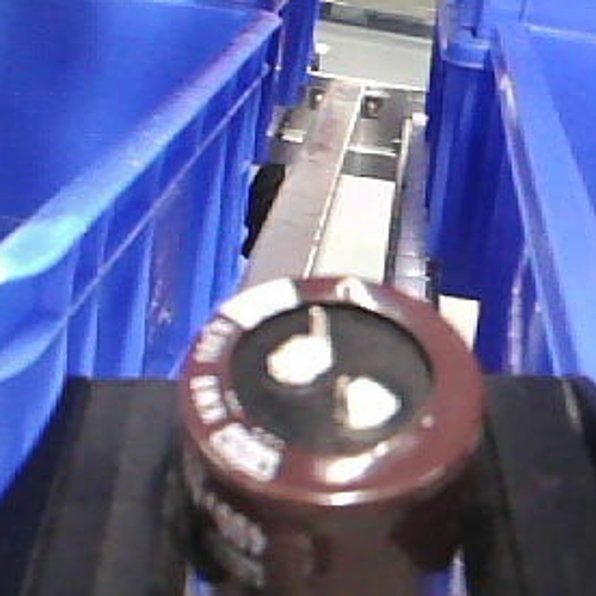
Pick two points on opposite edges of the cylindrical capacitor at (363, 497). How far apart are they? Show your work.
Real size ≈ 2.3 cm
Opposite edges: (191, 497), (461, 497)
Apparent size = 461 - 191 = 270 px
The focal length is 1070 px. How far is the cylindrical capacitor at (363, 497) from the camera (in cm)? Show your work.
Distance = focal length × real size / apparent size = 1070 × 2.3 / 270 = 9.1 cm
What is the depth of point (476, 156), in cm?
68.0
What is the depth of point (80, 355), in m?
0.328
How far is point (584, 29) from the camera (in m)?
0.617
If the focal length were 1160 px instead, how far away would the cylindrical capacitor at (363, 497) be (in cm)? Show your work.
Distance = focal length × real size / apparent size = 1160 × 2.3 / 270 = 9.9 cm
